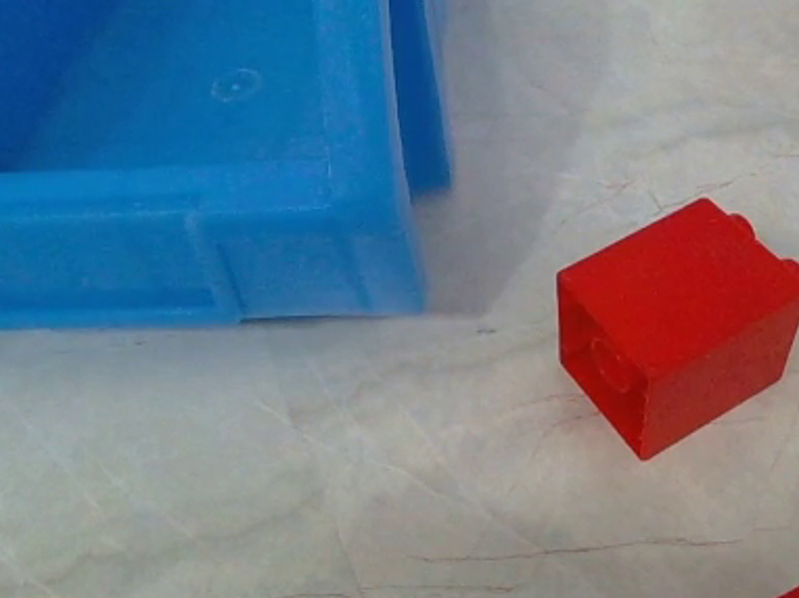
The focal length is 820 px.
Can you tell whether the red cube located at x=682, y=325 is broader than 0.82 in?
Yes

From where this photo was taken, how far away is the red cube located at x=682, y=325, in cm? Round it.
16

